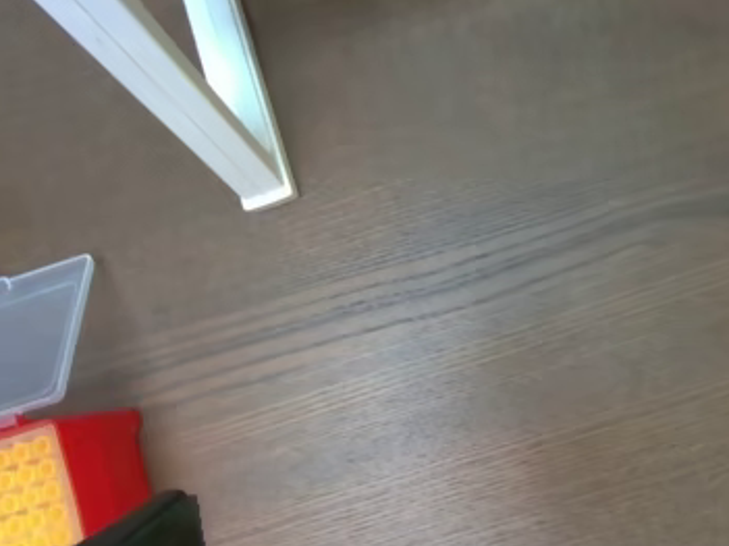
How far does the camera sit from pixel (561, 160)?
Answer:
32.1 centimetres
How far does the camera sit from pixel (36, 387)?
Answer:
31.4 centimetres
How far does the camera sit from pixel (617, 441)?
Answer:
29.8 centimetres
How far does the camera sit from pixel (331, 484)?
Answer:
32.7 centimetres
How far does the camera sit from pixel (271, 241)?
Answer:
35.0 centimetres
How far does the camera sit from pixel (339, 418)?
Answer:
33.0 centimetres
